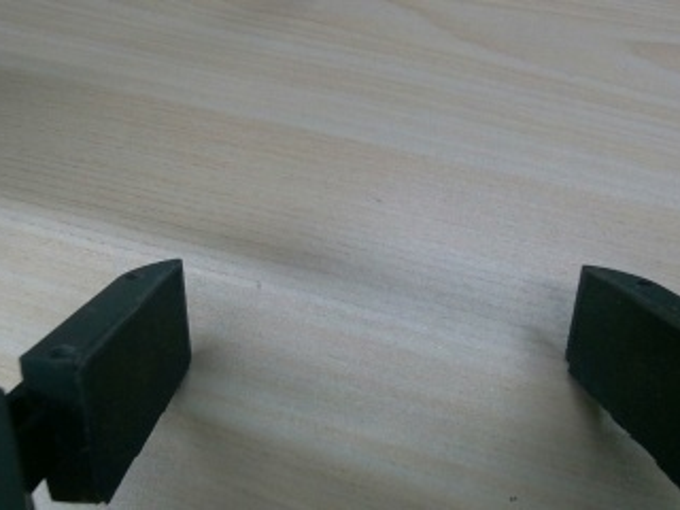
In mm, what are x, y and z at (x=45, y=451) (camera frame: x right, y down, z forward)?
(-44, 29, 68)

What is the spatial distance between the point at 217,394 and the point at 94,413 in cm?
7.0

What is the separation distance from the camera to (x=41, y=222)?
0.544ft

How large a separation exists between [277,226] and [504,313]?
0.083 metres

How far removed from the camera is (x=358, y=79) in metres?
0.202

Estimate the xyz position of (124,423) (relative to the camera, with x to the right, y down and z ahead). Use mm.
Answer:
(-37, 29, 79)

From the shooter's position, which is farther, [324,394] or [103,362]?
[324,394]

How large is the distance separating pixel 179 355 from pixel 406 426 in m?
0.069

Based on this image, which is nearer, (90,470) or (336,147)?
(90,470)

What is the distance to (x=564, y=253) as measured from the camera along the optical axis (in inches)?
6.38

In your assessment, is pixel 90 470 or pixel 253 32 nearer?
pixel 90 470

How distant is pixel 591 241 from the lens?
0.165m

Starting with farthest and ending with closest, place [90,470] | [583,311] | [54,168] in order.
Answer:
1. [54,168]
2. [583,311]
3. [90,470]

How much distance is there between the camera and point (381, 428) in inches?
5.28

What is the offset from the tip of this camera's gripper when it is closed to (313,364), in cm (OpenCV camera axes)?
(-1.6, 2.7, 3.0)

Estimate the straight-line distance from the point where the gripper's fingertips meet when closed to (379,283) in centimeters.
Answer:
4.3

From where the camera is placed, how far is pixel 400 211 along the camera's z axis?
16.9 cm

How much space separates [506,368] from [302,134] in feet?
0.377

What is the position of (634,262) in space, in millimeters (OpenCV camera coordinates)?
(103, 3, 161)

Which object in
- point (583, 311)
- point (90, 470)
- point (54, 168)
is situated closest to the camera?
point (90, 470)

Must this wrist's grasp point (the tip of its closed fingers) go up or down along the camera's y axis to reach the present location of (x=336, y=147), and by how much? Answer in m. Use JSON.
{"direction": "up", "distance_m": 0.049}

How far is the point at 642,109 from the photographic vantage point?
196 millimetres

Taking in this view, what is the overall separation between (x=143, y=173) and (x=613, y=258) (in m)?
0.175

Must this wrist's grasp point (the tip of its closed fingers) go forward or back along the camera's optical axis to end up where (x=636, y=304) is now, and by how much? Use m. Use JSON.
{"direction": "back", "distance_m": 0.024}

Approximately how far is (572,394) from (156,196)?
0.156m

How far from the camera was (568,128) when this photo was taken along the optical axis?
7.49 inches

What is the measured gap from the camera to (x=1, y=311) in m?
0.149
